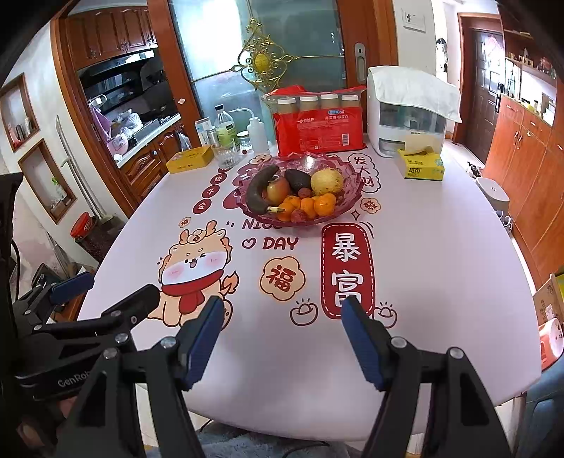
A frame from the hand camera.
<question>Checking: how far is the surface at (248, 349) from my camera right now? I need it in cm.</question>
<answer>The camera is 30.3 centimeters from the surface at (248, 349).</answer>
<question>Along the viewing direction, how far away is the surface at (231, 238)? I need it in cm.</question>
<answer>That's 46.3 centimeters.</answer>
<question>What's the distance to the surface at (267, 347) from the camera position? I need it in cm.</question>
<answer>I'd estimate 30.2 centimeters.</answer>
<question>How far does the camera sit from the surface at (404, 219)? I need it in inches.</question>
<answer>It's 16.7 inches away.</answer>
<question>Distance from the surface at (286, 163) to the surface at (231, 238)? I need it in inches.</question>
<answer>Approximately 9.6 inches.</answer>
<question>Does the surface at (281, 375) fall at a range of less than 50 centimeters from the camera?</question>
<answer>Yes</answer>
